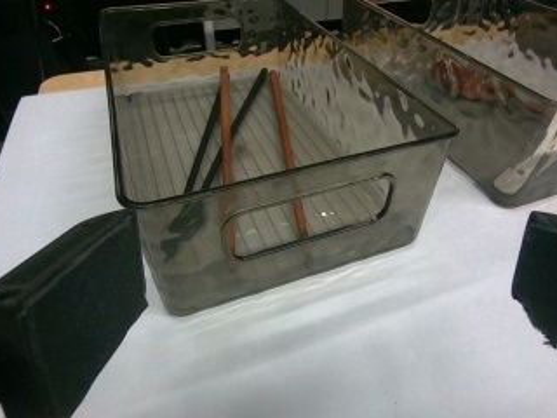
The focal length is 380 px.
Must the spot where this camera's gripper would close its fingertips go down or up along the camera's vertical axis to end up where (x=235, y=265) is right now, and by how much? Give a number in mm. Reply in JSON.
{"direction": "down", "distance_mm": 19}

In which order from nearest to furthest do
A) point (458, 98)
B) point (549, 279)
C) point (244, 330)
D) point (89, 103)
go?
point (549, 279) → point (244, 330) → point (458, 98) → point (89, 103)

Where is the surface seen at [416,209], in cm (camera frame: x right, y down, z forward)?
(7.6, 0.0, 20.4)

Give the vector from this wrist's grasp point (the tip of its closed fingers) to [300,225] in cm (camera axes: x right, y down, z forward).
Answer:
(0.0, 0.2, 11.8)

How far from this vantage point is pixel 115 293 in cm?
7.4

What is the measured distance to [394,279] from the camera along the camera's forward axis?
8.19 inches

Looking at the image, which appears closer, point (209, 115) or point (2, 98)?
point (209, 115)

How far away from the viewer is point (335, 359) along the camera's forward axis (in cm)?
17.5

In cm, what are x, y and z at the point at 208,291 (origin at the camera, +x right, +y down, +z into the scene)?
(-3.4, 4.0, 18.5)

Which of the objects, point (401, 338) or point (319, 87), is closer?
point (401, 338)

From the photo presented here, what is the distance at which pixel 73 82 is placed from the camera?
43.2 cm

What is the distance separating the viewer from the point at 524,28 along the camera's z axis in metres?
0.35

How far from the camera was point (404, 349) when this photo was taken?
17.8 cm

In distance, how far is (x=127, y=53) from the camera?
34.3 centimetres

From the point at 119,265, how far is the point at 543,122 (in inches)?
9.06

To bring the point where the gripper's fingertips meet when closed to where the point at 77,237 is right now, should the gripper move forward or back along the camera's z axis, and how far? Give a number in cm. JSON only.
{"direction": "back", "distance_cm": 4.3}

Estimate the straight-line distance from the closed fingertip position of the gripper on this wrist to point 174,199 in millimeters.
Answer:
61

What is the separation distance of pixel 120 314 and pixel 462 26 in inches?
18.93

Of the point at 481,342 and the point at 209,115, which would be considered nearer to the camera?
the point at 481,342

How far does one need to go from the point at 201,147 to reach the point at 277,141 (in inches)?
2.37

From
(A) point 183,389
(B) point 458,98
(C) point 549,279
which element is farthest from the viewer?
(B) point 458,98

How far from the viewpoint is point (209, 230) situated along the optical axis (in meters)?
0.16

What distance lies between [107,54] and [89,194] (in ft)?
0.30

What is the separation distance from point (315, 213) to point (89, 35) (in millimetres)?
1847

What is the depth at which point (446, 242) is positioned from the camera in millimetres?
227

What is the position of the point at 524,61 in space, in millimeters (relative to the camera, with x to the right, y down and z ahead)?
(243, -145, 361)

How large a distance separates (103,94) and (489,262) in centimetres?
36.0
